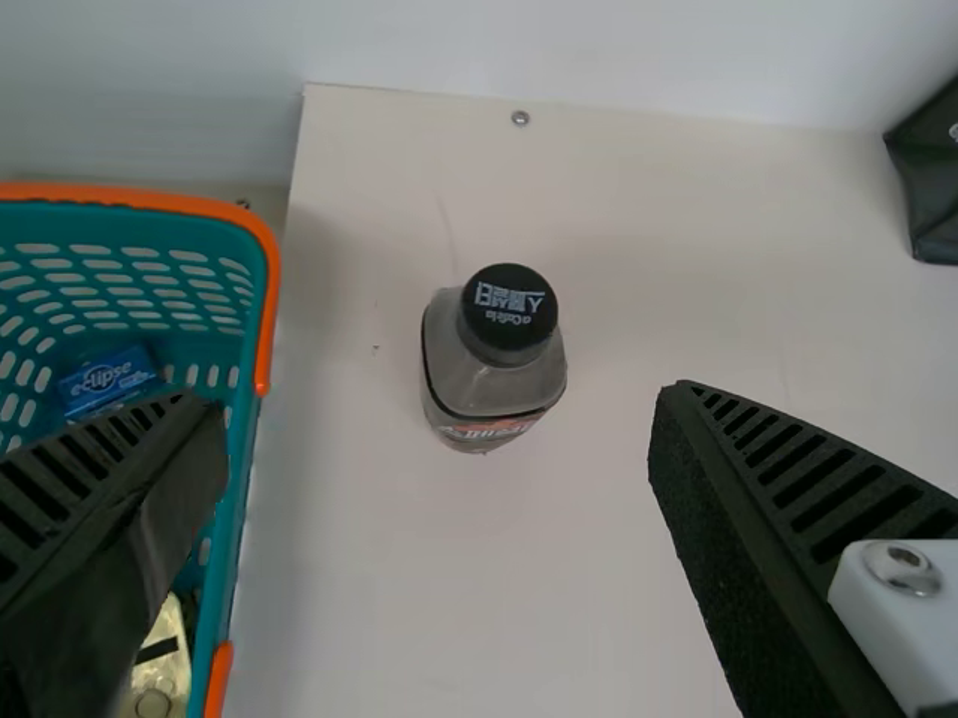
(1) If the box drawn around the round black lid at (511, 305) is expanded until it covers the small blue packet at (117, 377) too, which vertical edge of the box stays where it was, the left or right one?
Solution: right
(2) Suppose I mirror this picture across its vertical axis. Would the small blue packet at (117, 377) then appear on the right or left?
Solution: right
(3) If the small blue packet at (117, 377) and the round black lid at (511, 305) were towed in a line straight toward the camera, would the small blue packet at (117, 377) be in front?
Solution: no
